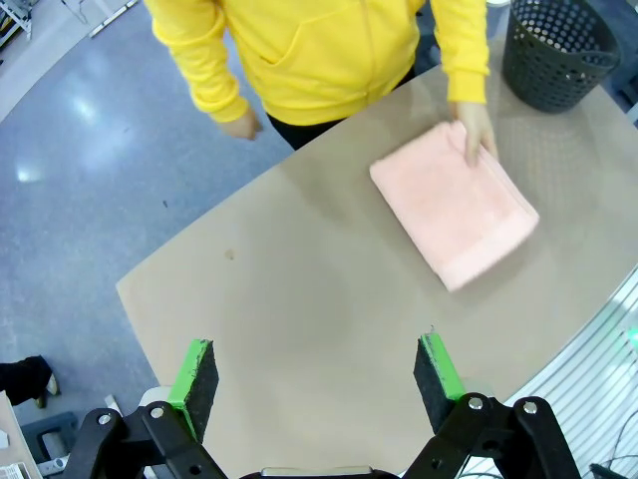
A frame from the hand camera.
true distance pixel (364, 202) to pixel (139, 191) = 153.1 cm
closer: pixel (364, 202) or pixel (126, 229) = pixel (364, 202)
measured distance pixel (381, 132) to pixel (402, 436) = 56.1 cm
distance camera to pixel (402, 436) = 54.6 cm
